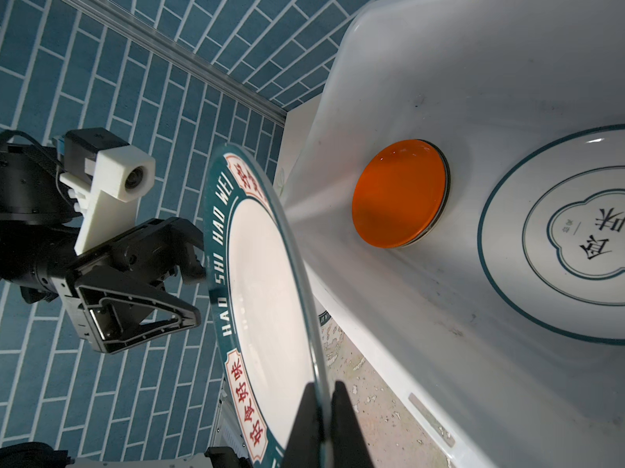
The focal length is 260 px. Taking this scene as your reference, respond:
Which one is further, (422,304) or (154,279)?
(422,304)

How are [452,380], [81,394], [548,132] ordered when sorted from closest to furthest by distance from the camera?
[452,380] → [548,132] → [81,394]

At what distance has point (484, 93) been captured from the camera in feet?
1.106

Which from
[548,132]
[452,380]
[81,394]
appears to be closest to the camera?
[452,380]

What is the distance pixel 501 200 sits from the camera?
11.80 inches

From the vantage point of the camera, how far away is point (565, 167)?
10.27 inches

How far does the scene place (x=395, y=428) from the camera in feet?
1.125

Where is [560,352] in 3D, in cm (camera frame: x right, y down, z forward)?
(23.3, 10.4, 23.5)

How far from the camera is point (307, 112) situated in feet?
2.267

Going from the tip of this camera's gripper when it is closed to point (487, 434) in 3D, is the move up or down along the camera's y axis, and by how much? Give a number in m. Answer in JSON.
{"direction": "down", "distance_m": 0.070}

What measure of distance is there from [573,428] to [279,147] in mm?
809

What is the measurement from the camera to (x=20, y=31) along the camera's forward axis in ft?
1.664

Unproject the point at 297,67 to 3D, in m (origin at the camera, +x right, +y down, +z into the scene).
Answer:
(-0.032, -0.356, 0.621)

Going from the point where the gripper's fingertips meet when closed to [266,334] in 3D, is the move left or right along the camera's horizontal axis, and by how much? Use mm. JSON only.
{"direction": "left", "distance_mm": 31}

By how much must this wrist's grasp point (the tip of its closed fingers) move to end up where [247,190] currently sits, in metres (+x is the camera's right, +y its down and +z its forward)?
(-0.034, -0.074, 0.040)

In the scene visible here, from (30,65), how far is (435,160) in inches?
28.47

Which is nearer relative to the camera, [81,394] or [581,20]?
[581,20]

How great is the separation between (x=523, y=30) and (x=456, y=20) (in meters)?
0.065

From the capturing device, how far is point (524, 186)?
285 millimetres

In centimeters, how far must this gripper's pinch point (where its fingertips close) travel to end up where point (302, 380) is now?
3.5

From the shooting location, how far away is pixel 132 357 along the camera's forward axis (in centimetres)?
61.6

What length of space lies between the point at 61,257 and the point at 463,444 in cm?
29.6

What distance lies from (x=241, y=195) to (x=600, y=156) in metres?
0.330

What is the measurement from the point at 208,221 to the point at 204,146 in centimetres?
59.2

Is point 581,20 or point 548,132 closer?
point 581,20

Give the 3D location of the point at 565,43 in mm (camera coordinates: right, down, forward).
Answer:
(232, -164, 240)

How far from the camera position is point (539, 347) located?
0.247 metres
